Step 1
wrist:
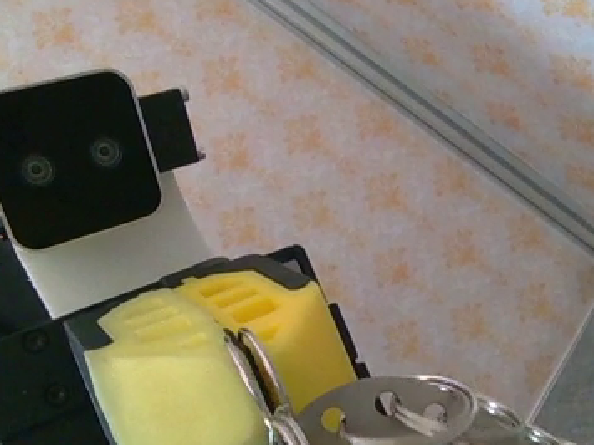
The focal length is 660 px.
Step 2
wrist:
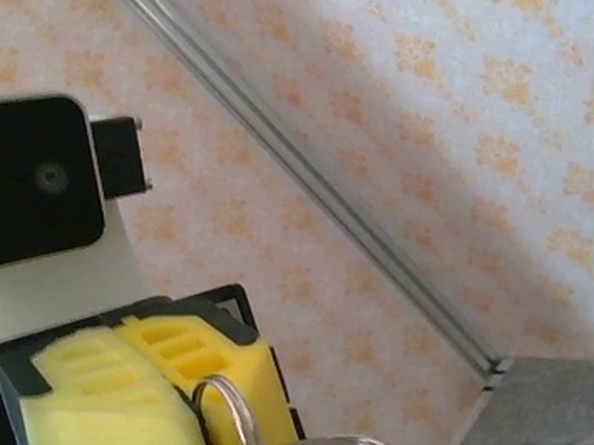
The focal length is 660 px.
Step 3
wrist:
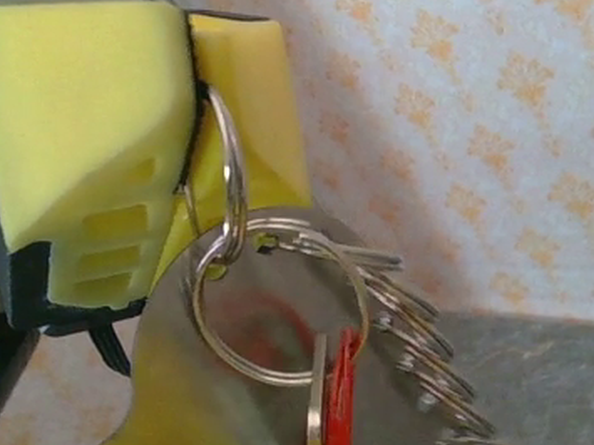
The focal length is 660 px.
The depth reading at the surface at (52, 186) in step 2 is 17.3 cm.
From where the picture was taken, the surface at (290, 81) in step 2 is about 77.9 cm away.
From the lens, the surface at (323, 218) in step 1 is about 80.7 cm away.
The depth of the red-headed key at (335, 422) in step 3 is 8.0 cm.
